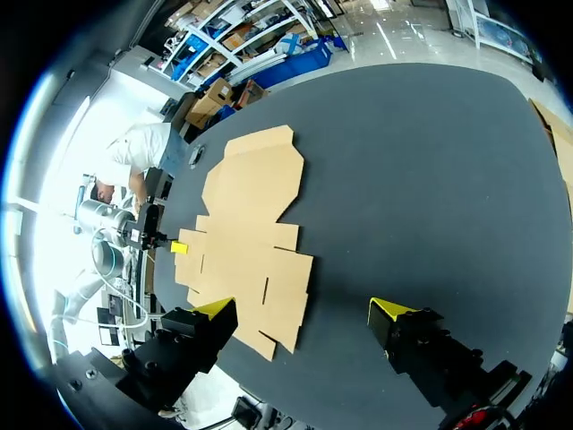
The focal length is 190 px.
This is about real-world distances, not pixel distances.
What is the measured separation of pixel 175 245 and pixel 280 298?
11.48 inches

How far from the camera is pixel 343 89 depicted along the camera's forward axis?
0.981 feet

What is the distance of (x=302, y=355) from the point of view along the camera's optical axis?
0.736 ft

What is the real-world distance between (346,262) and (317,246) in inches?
1.86

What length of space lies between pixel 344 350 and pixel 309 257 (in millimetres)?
134

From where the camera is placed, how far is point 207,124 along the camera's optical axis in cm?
161.9

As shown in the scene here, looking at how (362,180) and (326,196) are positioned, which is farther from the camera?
(326,196)

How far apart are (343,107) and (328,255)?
267 millimetres

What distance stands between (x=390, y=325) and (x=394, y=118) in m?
0.29

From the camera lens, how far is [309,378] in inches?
8.21

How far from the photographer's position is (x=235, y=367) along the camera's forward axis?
28.0 cm

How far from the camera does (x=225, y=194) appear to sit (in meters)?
0.38

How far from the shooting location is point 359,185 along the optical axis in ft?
0.79

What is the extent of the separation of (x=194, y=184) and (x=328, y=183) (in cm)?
46.7

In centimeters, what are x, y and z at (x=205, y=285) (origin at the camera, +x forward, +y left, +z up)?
(35.9, 20.5, -11.9)

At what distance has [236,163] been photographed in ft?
1.24

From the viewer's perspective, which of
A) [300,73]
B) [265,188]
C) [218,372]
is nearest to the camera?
[265,188]

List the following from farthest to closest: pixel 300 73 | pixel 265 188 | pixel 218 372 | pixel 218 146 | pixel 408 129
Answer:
pixel 300 73 → pixel 218 372 → pixel 218 146 → pixel 265 188 → pixel 408 129

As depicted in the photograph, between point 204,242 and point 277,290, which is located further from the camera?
point 204,242

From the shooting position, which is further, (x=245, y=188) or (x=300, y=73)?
(x=300, y=73)

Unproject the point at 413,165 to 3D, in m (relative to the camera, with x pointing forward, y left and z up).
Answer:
(0.205, -0.148, 0.085)

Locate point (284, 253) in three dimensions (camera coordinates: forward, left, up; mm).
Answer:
(273, 24, -35)

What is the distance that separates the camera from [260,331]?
0.27m
